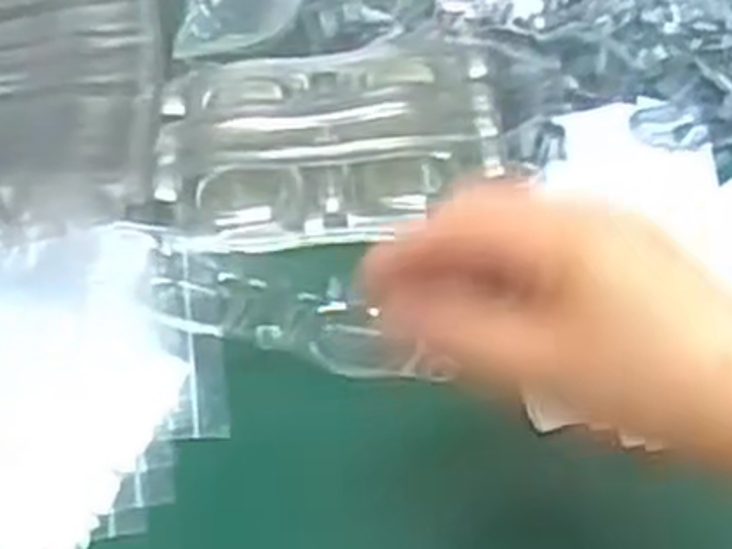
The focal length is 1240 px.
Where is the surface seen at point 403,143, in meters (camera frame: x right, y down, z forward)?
(0.017, -0.060, 0.567)

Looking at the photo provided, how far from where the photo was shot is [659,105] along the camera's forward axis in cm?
59.8

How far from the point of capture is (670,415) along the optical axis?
34.0cm

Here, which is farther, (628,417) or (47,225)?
(47,225)

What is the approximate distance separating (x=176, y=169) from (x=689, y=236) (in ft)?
0.77

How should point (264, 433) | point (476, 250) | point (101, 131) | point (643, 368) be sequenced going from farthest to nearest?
point (101, 131), point (264, 433), point (476, 250), point (643, 368)

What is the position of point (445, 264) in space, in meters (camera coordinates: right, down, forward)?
(0.024, -0.003, 0.385)

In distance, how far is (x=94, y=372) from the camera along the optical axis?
0.52 meters

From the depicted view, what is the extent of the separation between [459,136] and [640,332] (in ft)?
0.78

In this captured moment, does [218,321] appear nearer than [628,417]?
No

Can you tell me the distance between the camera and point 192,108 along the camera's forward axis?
23.48 inches

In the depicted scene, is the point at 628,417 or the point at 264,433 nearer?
the point at 628,417

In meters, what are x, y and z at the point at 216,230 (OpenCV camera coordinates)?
(-0.067, -0.020, 0.557)

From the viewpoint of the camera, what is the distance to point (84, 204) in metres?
0.57

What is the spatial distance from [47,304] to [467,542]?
0.21 meters

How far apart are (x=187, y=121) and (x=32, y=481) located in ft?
0.62

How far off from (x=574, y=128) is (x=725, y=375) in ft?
0.92

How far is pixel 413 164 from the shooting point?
22.02 inches

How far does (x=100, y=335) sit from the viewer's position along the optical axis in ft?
1.73

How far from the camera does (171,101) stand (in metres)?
0.60

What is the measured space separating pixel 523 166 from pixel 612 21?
0.10 meters

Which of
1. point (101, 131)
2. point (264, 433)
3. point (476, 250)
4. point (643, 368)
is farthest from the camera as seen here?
point (101, 131)

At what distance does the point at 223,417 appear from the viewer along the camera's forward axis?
1.677ft
